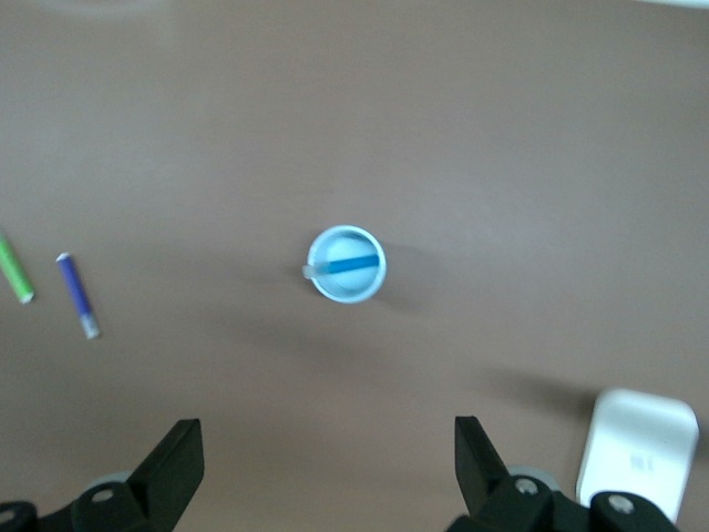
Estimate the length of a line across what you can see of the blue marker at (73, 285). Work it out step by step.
Physical size ≈ 13.4 cm
Endpoints: (62, 254), (94, 337)
Apparent size = sqrt((94 - 62)^2 + (337 - 254)^2) = 89 px
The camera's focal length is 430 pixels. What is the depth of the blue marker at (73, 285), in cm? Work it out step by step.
Distance = focal length * physical size / apparent size = 430 * 13.4 / 89 = 64.7 cm
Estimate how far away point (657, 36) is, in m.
0.54
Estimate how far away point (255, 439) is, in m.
0.63
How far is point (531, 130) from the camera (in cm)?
56.0
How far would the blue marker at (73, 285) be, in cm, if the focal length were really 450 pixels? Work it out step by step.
Distance = focal length * physical size / apparent size = 450 * 13.4 / 89 = 67.8 cm
